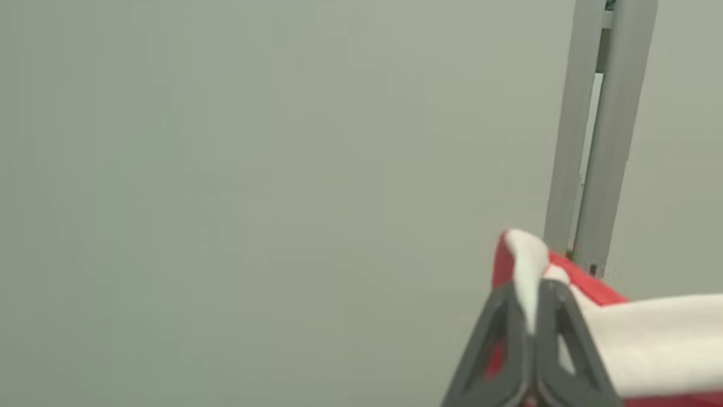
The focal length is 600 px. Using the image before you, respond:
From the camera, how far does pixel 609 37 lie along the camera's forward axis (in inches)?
19.81

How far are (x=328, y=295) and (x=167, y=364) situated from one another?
0.527 feet

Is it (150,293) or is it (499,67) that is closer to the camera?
(499,67)

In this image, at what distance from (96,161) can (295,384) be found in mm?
264

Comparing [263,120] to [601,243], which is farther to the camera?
[601,243]

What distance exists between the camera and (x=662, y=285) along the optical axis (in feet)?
1.947

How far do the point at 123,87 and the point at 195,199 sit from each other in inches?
3.85

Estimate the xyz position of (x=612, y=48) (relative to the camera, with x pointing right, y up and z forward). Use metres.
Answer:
(0.219, 0.139, 0.505)

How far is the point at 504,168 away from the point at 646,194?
0.509 feet

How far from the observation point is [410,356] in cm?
60.4

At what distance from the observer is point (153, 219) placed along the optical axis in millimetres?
542

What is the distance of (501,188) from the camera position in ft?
1.795

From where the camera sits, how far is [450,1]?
0.486m

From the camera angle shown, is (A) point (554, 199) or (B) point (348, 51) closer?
(B) point (348, 51)

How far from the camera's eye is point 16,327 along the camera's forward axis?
0.570 metres

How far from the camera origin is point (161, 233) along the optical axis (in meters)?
0.547

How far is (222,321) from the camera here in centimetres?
57.9

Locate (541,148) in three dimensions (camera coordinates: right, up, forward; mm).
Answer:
(165, 53, 535)

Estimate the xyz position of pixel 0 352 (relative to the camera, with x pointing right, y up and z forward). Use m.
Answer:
(-0.306, -0.131, 0.578)

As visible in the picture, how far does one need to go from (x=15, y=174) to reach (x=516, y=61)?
0.404 metres
